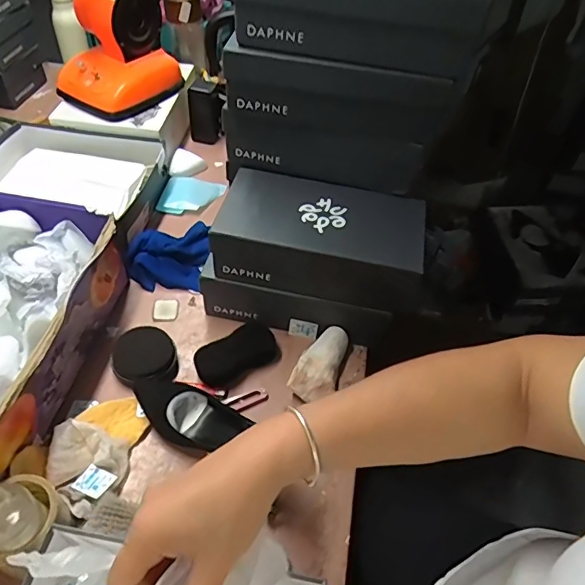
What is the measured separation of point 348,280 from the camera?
2.295 feet

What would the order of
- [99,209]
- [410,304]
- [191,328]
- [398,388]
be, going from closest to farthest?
[398,388]
[410,304]
[191,328]
[99,209]

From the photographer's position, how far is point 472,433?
0.353 metres

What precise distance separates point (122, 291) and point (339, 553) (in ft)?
1.699

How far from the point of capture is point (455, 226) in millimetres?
1460

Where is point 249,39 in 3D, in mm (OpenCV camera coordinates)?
(-54, -319, 623)

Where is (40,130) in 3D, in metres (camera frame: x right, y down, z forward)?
(-0.481, -0.310, 0.943)

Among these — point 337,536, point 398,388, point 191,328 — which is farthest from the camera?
point 191,328

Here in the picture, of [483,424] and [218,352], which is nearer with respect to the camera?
[483,424]

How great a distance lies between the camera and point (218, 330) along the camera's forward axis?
31.33 inches

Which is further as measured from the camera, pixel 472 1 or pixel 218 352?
pixel 218 352

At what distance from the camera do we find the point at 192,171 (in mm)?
1055

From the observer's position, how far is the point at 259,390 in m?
0.730

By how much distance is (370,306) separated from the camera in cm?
72.7

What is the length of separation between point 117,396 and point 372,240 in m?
0.432

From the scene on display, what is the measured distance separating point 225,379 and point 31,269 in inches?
12.77

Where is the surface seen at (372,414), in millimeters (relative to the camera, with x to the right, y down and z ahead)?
(53, 80, 324)

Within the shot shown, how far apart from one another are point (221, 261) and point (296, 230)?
0.122 metres

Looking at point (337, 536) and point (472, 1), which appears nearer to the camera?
point (472, 1)

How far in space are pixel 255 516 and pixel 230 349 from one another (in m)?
0.454

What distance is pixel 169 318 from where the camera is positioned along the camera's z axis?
80.5 cm

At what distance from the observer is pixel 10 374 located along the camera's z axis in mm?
601

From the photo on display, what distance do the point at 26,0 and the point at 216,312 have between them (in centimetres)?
87.9
